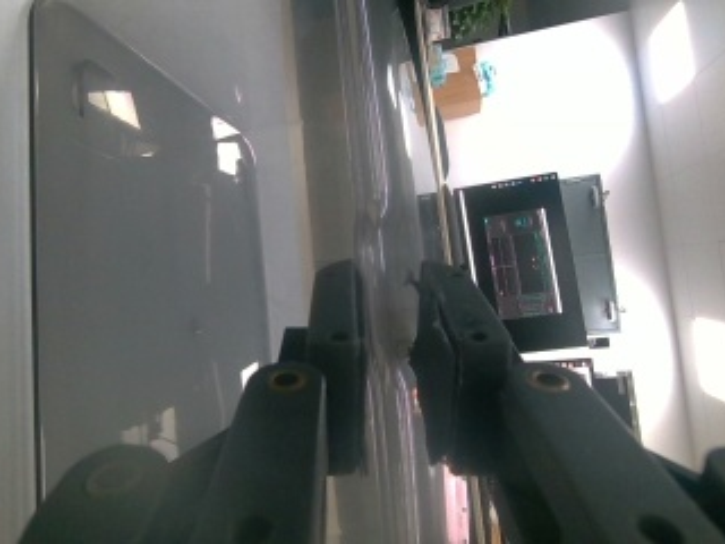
How far is the surface at (12, 406) from where the picture was taken? -> 12.8 centimetres
Between the pan at (150, 284) and the surface at (608, 354), which is at greater depth? -> The surface at (608, 354)
Distance from the pan at (150, 284) to the surface at (12, 406)? -> 7.1 centimetres
The surface at (587, 223) farther than the surface at (476, 418) by? -> 375.1 centimetres
depth from camera for the surface at (413, 366) -> 9.1 centimetres
Could you estimate how far the surface at (529, 62) is from the camera? -> 407.9 centimetres
Range to the surface at (560, 395)? -> 6.8 centimetres
